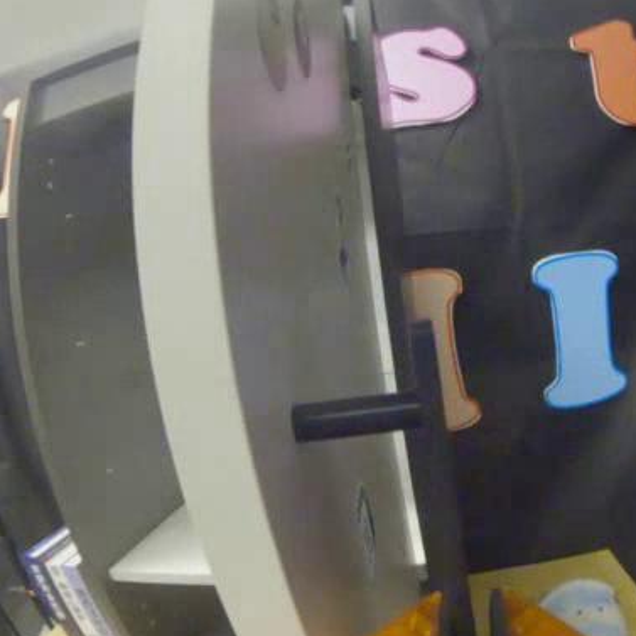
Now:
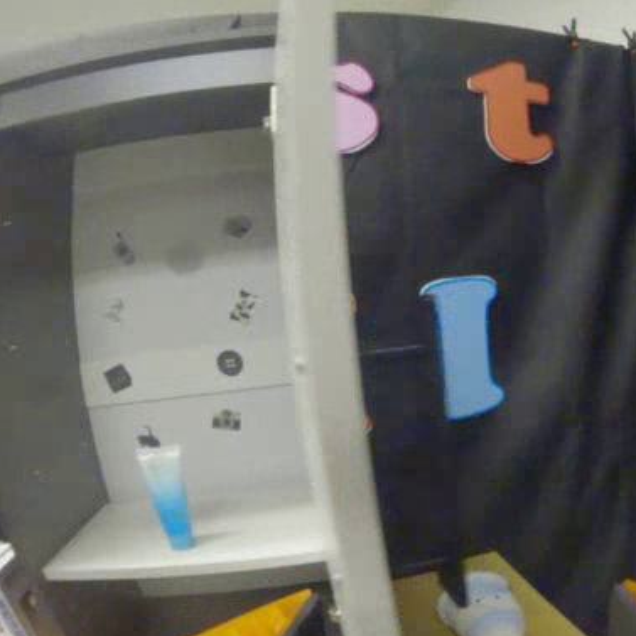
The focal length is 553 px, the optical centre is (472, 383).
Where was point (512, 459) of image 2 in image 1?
[633, 451]
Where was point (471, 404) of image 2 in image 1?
[588, 390]
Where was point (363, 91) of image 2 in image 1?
[456, 56]
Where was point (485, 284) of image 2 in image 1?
[603, 259]
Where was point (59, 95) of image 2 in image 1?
[95, 83]
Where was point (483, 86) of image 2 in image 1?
[587, 46]
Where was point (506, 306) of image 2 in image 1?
[629, 284]
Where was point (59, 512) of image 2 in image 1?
[131, 510]
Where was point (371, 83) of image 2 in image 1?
[464, 47]
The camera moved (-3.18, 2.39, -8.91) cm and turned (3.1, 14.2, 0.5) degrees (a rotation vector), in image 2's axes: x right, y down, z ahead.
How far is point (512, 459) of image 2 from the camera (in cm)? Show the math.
Match in image 1: (633, 451)
Lens distortion: too large to triangulate
Depth ≈ 118.9 cm
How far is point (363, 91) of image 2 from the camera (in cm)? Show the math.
Match in image 1: (456, 56)
Lens distortion: too large to triangulate
Depth ≈ 92.6 cm
